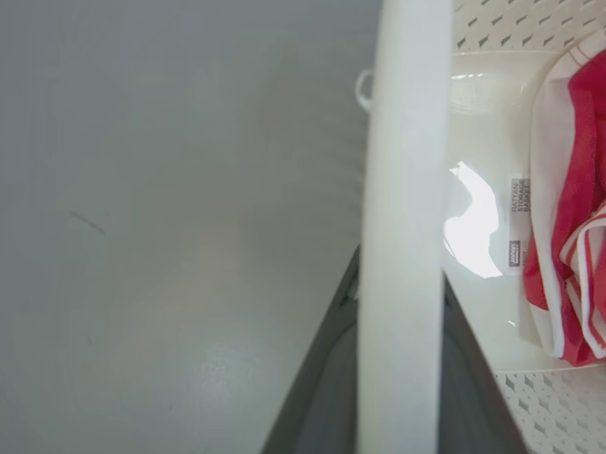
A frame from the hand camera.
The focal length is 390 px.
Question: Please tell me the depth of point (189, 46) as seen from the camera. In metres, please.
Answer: approximately 0.206 meters

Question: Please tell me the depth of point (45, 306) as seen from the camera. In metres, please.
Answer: approximately 0.235 meters

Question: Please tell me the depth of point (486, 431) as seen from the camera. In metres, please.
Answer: approximately 0.051 meters

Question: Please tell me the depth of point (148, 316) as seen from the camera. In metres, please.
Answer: approximately 0.230 meters

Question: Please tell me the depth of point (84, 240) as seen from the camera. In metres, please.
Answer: approximately 0.227 meters

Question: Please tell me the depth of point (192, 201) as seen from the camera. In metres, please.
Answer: approximately 0.218 meters

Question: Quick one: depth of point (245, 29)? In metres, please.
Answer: approximately 0.202 meters

